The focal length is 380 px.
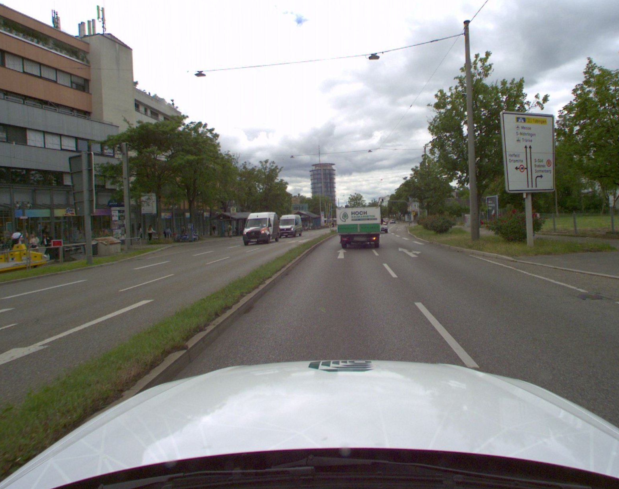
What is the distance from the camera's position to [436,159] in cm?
2142

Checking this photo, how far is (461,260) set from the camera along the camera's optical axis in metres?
12.9

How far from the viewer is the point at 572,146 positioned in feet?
55.3

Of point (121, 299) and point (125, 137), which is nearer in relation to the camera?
point (121, 299)

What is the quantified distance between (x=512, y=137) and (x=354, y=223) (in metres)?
7.87

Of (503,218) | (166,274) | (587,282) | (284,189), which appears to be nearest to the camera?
(587,282)

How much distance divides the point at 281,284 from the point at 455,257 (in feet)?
25.4

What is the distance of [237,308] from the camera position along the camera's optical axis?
638cm

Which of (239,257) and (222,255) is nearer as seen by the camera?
(239,257)

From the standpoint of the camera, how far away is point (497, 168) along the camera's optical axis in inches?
691

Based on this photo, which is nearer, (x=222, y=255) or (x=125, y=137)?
(x=222, y=255)

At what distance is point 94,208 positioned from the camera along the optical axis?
762 inches

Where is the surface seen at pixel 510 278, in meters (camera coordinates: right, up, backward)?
(4.93, -0.80, -9.13)

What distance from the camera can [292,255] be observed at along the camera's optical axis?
47.9ft

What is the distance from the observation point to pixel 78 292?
10556mm

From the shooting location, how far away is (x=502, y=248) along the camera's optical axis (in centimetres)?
1388

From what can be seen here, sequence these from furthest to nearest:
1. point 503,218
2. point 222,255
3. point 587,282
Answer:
point 222,255 → point 503,218 → point 587,282

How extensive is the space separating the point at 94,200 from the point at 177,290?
1249cm

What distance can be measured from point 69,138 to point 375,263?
136 feet

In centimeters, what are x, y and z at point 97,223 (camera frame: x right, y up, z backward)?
(-2325, 241, -4420)

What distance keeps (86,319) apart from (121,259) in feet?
54.5

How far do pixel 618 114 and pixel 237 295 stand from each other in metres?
16.2

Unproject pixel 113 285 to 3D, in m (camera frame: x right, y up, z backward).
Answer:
(-5.50, -1.10, -11.45)
